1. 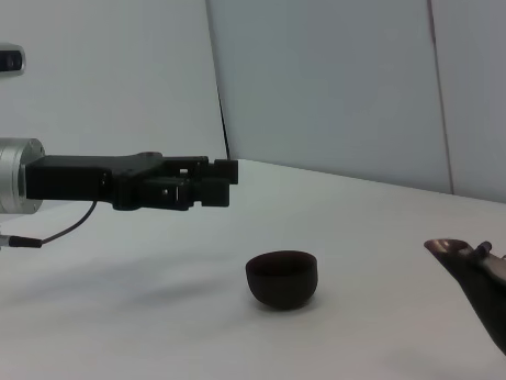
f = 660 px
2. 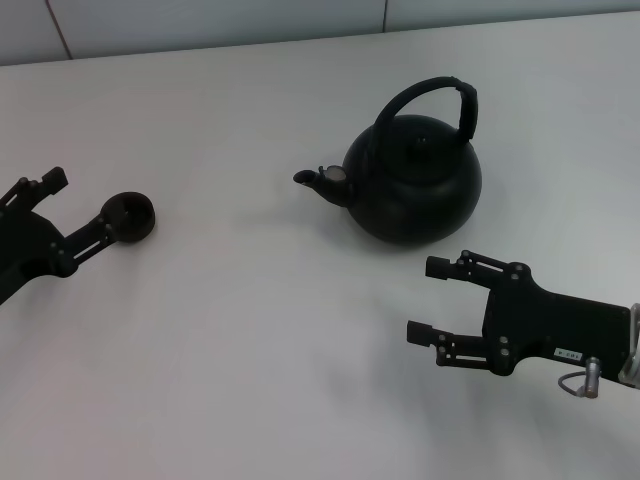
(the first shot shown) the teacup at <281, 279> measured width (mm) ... 50
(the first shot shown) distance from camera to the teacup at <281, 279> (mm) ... 463
